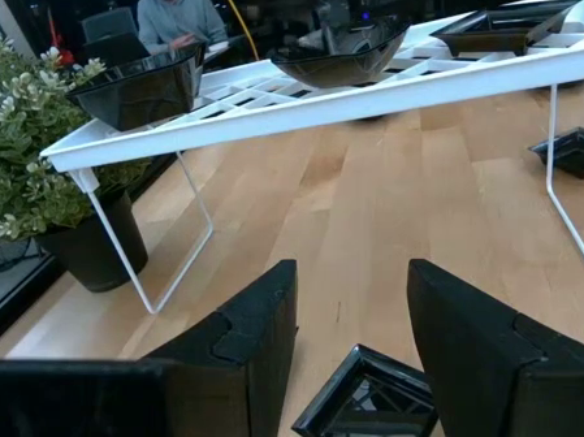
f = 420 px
In the direction the fingers point, how far is the small square plate near (364, 392) ahead of the jaws (inches)? Return JSON. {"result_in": 3.5}
In this picture, the small square plate near (364, 392) is left of the gripper or right? Return JSON. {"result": "right"}
